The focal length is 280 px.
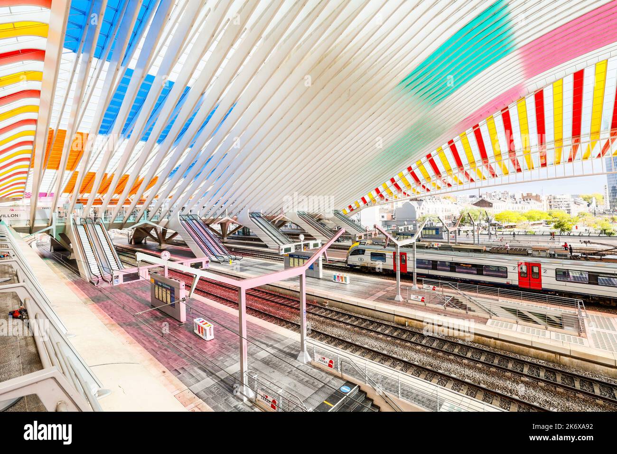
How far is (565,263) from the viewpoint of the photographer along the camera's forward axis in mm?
12570

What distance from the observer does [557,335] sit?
8906 millimetres

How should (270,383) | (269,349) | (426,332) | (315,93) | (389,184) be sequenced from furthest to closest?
(389,184)
(315,93)
(426,332)
(269,349)
(270,383)

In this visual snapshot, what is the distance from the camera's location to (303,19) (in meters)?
10.1

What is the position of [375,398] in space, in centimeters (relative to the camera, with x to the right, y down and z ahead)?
(145, 368, 612)

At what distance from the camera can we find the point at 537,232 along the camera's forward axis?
41406 mm

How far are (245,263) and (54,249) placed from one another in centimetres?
2163

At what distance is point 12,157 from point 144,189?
12133 mm

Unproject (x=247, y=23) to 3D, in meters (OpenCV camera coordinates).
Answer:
(-2.24, -7.46, 10.45)

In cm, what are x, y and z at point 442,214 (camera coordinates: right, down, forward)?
(2893, -272, 6153)

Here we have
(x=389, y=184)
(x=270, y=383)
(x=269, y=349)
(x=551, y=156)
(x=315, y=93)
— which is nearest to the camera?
(x=270, y=383)

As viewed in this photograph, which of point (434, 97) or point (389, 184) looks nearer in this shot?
point (434, 97)

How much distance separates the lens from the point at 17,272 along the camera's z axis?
3.96 m

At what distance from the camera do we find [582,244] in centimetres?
2728

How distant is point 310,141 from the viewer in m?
17.1

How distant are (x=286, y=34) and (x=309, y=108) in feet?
10.7

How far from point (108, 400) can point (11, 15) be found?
974 centimetres

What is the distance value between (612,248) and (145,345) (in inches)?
1323

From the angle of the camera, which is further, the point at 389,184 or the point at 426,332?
the point at 389,184

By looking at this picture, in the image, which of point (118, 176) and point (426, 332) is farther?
point (118, 176)

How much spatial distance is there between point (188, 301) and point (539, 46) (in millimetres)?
21952

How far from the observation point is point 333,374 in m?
7.02

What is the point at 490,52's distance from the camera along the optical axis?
49.6ft
